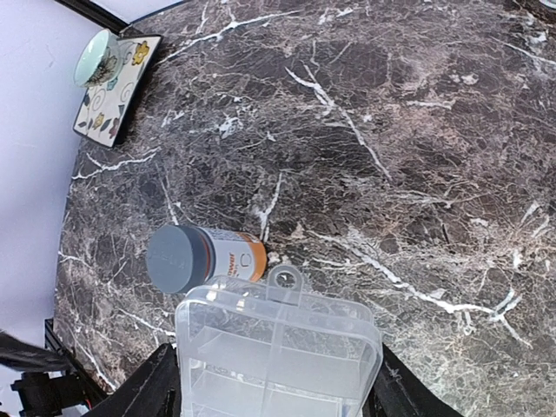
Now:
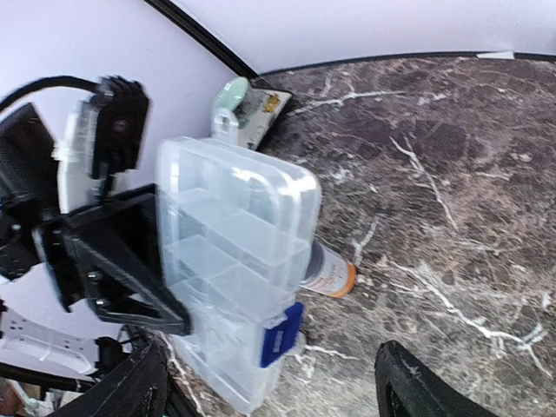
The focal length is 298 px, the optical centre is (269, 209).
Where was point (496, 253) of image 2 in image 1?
[447, 205]
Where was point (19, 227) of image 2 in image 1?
out of view
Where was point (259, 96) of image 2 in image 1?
[126, 48]
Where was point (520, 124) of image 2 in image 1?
[457, 39]
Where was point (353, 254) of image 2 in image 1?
[257, 227]
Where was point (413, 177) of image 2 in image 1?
[321, 115]
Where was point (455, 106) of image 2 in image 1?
[367, 21]
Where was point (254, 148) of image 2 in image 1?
[125, 110]
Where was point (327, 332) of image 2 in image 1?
hidden
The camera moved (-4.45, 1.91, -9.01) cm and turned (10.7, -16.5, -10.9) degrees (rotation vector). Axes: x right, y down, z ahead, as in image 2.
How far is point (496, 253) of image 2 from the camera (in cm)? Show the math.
Same point in image 1: (447, 205)
Lens distortion: too large to triangulate
Estimated depth ≈ 25.1 cm
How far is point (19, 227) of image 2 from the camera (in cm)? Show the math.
Same point in image 1: out of view, so can't triangulate
Estimated depth ≈ 18.9 cm
